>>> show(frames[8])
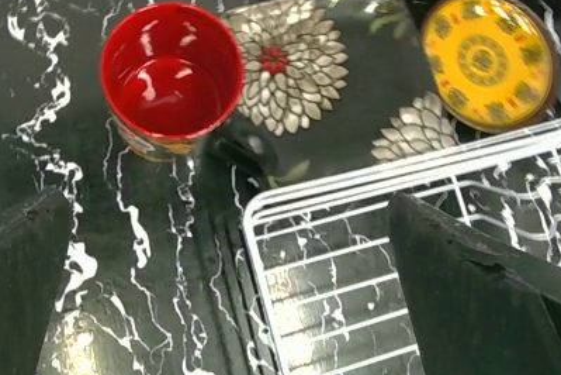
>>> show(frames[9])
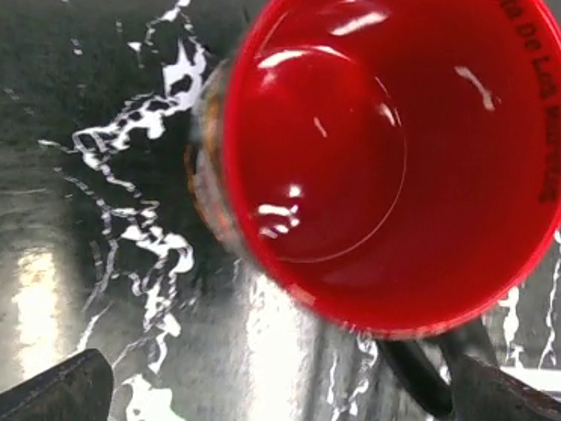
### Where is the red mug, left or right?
right

